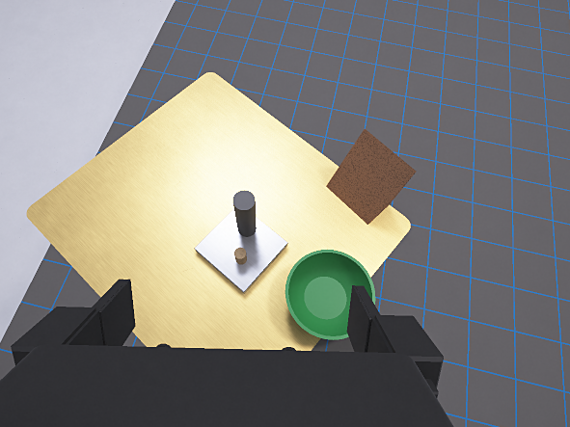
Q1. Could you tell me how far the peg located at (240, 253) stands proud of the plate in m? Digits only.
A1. 0.020

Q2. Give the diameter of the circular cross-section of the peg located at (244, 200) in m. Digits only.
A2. 0.019

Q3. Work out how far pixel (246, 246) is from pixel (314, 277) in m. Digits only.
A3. 0.076

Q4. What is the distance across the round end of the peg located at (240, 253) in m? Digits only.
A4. 0.011

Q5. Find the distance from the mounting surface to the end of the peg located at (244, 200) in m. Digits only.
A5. 0.065

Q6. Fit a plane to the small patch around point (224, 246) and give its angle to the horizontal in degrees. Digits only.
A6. 0

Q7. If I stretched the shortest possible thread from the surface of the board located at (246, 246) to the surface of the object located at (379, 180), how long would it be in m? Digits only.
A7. 0.081

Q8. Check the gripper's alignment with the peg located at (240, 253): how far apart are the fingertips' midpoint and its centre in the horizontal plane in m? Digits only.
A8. 0.074

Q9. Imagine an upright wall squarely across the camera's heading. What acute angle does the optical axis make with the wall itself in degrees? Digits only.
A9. 24

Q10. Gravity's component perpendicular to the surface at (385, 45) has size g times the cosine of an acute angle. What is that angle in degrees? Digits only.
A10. 0

